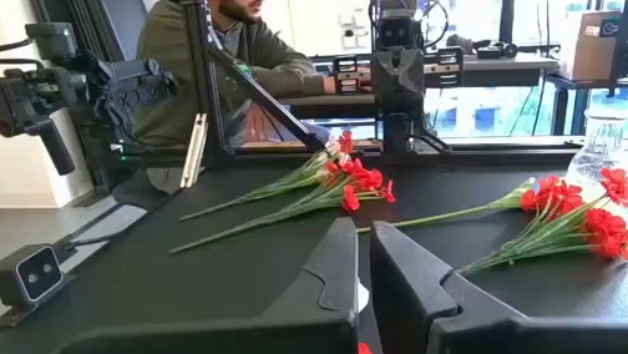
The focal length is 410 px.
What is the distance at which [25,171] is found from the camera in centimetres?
285.3

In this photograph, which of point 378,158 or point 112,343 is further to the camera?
point 378,158

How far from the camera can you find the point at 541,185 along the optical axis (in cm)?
51.8

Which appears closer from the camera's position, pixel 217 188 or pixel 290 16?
pixel 217 188

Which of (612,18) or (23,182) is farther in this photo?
(23,182)

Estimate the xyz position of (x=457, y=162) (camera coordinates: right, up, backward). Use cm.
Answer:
(26.6, 2.7, -73.5)

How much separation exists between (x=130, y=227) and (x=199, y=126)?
259 mm

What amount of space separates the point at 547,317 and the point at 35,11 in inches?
126.31

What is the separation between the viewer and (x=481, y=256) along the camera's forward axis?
1.449ft

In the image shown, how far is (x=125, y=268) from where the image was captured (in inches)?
18.73

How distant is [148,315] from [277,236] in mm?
179

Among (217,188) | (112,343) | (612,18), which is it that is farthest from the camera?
(612,18)

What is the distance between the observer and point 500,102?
11.134 ft

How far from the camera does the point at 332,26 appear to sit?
3368 millimetres

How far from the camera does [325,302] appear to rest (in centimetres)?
6.3

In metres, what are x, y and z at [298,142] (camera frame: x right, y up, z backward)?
(-0.032, 0.073, -0.869)

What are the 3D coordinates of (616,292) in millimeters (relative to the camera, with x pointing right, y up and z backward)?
(284, -109, -364)

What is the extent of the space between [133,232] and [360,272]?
0.554 m

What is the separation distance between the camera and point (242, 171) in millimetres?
775

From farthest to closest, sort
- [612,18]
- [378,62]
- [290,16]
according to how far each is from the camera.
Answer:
[290,16]
[612,18]
[378,62]

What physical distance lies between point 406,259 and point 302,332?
4.6 centimetres

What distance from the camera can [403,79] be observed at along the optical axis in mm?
548

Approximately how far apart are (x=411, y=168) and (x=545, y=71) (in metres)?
0.599
